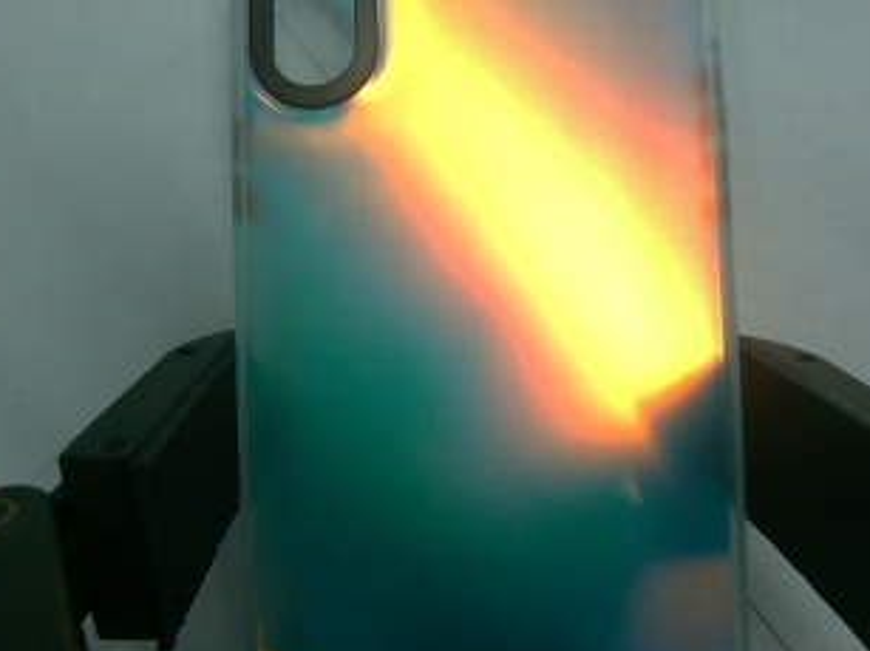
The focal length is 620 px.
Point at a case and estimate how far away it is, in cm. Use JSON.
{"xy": [480, 352], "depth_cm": 8.4}
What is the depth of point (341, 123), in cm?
8.5
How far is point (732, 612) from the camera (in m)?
0.084
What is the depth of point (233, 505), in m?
0.084
